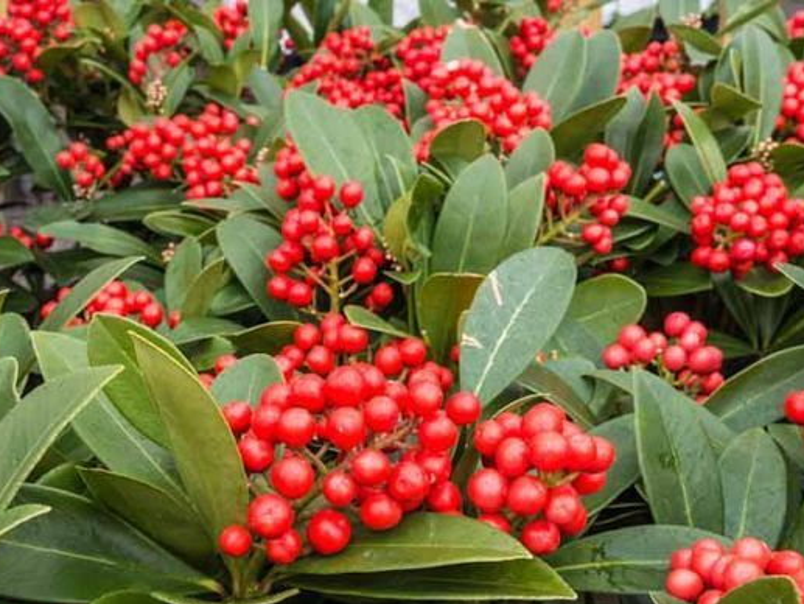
What's the minimum gripper opening that fits around the broad oval leaf at pixel (513, 318)?
=> approx. 24mm
Next: overall length of the dense berry bunch at pixel (344, 442).
=> approx. 68mm
Work out which of the glossy green leaf at pixel (417, 547) and the broad oval leaf at pixel (513, 318) is closer to the camera.
=> the glossy green leaf
